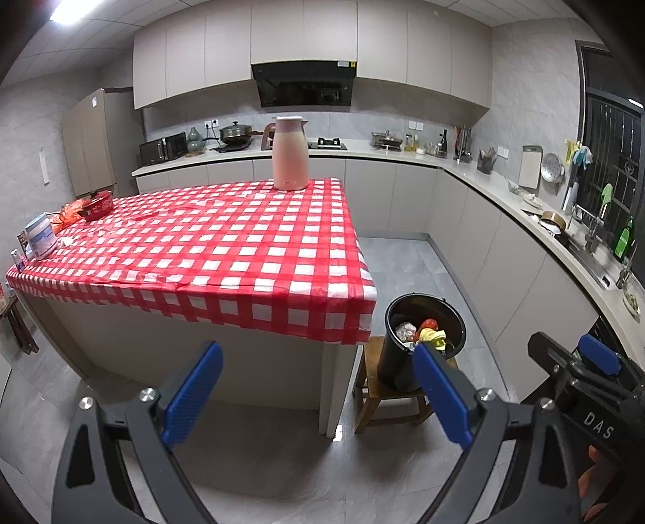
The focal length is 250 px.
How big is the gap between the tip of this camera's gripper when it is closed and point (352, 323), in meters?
0.294

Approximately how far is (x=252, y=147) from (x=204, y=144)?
65.9 centimetres

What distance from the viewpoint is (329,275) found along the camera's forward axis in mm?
441

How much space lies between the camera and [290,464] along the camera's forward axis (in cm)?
82.4

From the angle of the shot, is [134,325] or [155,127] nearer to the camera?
[134,325]

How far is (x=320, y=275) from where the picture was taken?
0.441 m

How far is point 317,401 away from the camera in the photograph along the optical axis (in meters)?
0.996

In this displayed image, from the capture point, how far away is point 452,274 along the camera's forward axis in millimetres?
1800

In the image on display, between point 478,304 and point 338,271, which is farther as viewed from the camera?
point 478,304

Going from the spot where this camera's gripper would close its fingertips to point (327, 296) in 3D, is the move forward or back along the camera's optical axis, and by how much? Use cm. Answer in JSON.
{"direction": "forward", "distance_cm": 27.2}

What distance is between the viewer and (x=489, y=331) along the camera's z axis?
1.269 m

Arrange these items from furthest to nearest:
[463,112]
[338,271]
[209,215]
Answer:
[463,112] → [209,215] → [338,271]

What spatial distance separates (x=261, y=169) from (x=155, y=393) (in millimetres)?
2105

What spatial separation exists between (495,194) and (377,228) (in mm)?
1200

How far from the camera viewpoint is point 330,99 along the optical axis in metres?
1.916

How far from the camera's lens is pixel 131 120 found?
172.7 centimetres

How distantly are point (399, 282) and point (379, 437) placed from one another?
117.5 cm

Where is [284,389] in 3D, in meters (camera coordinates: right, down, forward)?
(-0.123, 0.475, 0.934)

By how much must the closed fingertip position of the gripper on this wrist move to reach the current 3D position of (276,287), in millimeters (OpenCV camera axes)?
(-64, -14, 283)

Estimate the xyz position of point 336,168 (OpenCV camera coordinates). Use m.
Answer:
(0.178, -0.885, 1.914)

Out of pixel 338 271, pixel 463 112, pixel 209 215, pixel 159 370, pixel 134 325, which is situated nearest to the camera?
pixel 338 271

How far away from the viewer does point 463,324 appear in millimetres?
598

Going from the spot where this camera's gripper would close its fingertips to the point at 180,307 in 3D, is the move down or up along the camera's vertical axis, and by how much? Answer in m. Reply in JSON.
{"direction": "down", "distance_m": 0.030}

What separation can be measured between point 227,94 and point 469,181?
236.0cm

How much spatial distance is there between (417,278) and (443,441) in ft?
4.118

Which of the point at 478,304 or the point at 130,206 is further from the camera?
the point at 478,304

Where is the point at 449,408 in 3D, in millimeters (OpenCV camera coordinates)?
(56, 55, 80)
